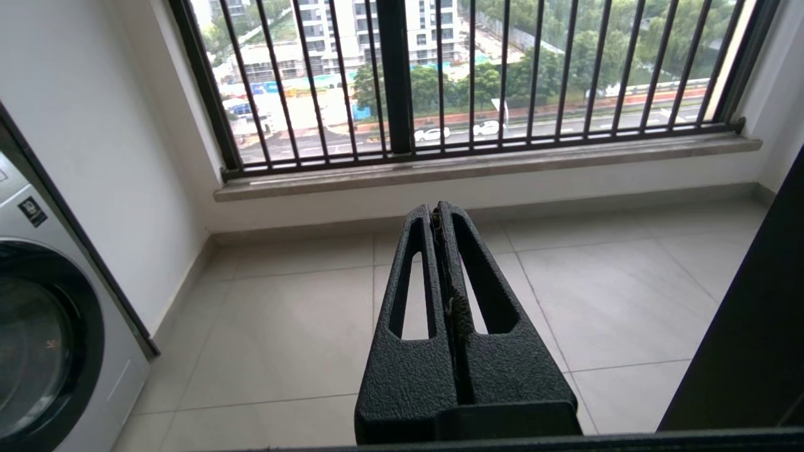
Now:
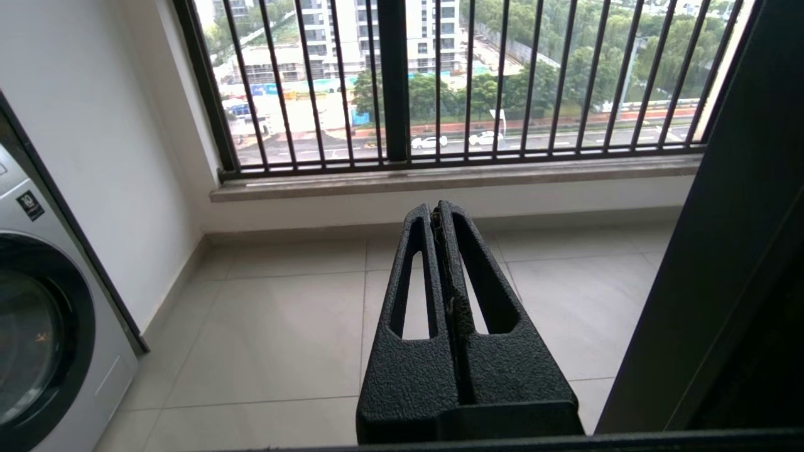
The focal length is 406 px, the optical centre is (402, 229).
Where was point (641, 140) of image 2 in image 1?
[650, 123]
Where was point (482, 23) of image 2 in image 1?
[480, 12]
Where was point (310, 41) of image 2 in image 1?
[308, 37]
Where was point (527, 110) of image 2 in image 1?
[532, 97]
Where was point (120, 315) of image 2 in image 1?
[129, 319]
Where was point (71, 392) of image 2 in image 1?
[84, 398]
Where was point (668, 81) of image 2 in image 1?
[671, 63]
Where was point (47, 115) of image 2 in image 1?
[46, 119]
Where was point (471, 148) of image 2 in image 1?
[475, 138]
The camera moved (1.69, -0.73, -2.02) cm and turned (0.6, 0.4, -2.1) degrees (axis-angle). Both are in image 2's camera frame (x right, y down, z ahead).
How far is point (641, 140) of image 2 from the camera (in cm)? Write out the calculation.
Same point in image 1: (650, 123)
Lens distortion: small
With the camera's turn undone = (650, 123) rotated by (-0.6, -0.4, 2.1) degrees = (649, 137)
Parallax in x = 649 - 641 = 8 px, too small to triangulate
Estimated depth: about 182.9 cm
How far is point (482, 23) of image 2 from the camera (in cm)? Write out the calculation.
Same point in image 1: (480, 12)
Lens distortion: small
With the camera's turn undone = (480, 12) rotated by (-0.6, -0.4, 2.1) degrees = (484, 21)
Parallax in x = 484 - 482 = 2 px, too small to triangulate
Estimated depth: about 150.1 cm
